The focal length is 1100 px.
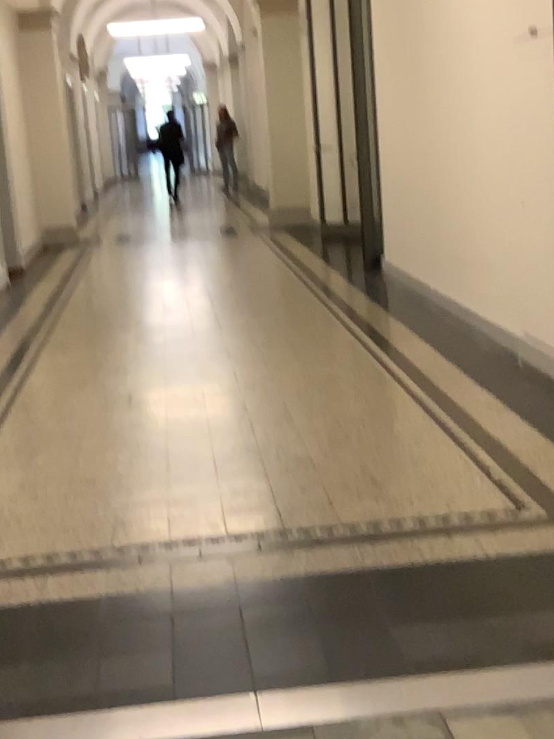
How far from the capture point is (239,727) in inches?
105

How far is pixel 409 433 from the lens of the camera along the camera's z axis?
4.79 metres

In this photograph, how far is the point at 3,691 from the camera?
289 centimetres

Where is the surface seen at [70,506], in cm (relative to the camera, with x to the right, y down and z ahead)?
(-78, 51, 419)

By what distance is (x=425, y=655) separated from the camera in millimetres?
2927

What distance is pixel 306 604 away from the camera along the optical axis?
327 cm

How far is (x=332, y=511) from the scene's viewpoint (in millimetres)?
3961

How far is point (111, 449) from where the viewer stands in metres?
4.82

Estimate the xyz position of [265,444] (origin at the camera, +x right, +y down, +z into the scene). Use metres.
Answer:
(-0.05, 0.32, 4.74)

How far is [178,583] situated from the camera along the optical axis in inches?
136

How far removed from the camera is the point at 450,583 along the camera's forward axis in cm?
332
